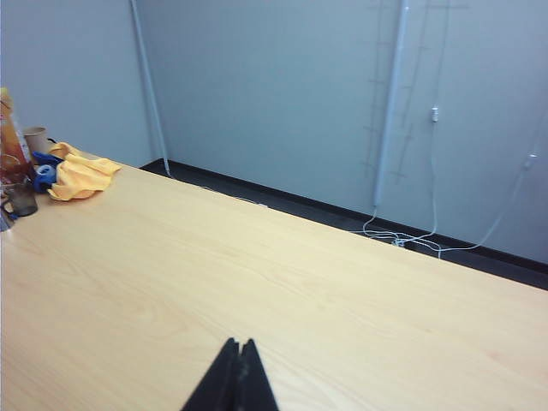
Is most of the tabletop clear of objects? Yes, most of it is clear.
How far into the scene is the spot at pixel (128, 168), counting from the camera? Use m. 1.1
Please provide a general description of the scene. A light wooden tabletop, mostly bare, stretches across the view in front of a plain grey wall or partition. A small cluster of household items sits at the far left, while thin white cables hang and lie along the back edge. The dark tip of a gripper is visible at the bottom of the photo.
Estimate how far from the lens the spot at pixel (173, 44) is. Use m. 2.5
Which is closer: the yellow cloth at (80, 174), the spot at pixel (221, 104)? yellow cloth at (80, 174)
Which has the lower depth value, the spot at pixel (31, 80) or the spot at pixel (127, 143)? spot at pixel (31, 80)
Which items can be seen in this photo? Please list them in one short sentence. The photo shows a light wooden tabletop, a crumpled yellow cloth, a few cups and other items at the left edge, thin white cables, a grey wall or partition, and a dark gripper tip.
